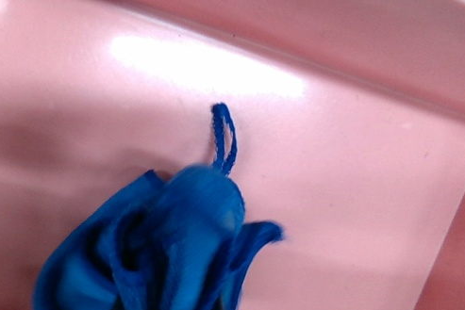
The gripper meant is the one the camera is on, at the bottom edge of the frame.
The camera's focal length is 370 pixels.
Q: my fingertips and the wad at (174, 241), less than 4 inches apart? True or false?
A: true
